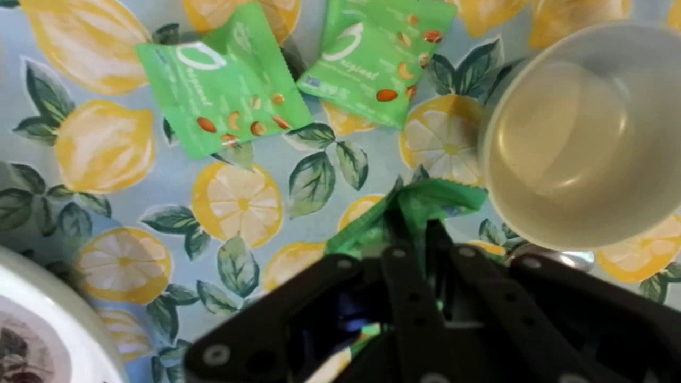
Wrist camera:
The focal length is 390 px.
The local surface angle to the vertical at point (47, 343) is 84°.
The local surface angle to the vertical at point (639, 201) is 18°.
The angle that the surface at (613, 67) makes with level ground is 66°.
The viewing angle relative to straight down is 21°.
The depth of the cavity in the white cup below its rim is 6 cm.
